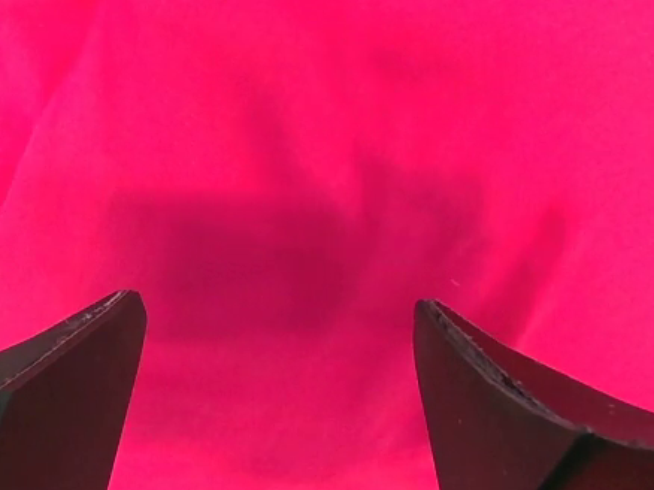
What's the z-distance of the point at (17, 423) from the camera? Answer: 8.4 centimeters
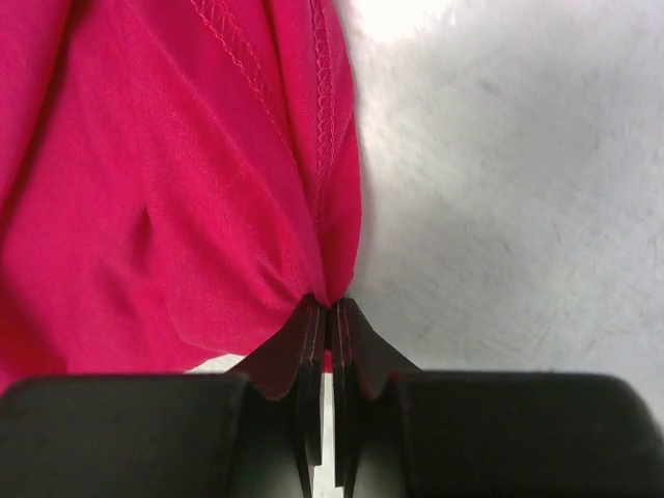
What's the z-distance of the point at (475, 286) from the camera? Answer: 13.3 centimeters
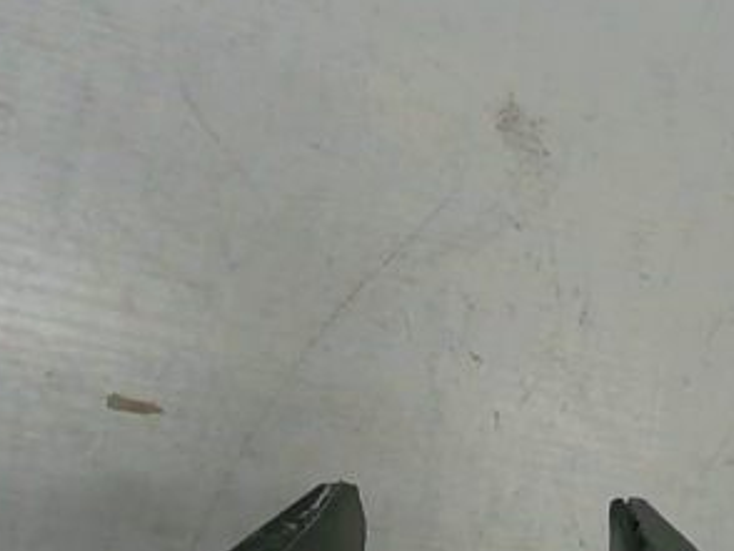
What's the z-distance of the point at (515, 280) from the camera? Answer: 27.6 centimeters
